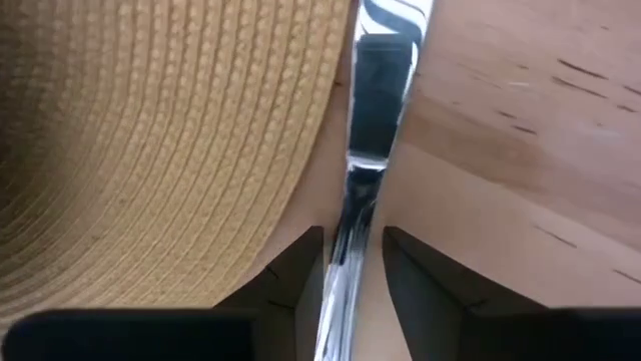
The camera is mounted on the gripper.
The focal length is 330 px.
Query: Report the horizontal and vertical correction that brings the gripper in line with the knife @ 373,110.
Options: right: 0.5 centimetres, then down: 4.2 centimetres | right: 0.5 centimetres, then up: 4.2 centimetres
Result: right: 0.5 centimetres, then up: 4.2 centimetres
